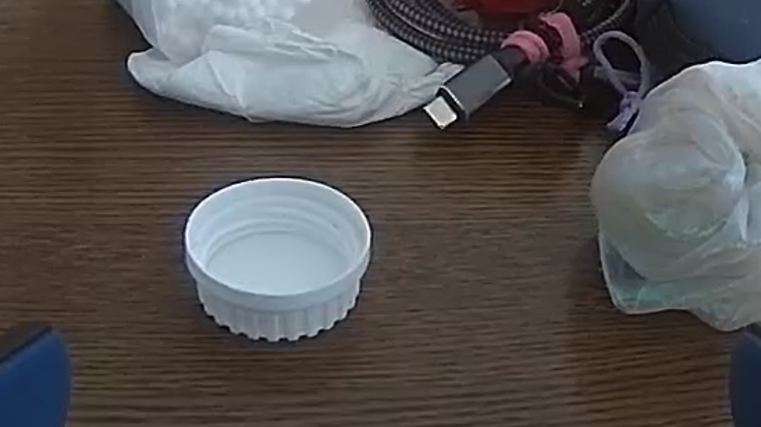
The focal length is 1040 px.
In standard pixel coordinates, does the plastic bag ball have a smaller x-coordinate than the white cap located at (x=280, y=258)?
no
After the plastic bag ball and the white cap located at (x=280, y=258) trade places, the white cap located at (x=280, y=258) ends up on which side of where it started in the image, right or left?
right
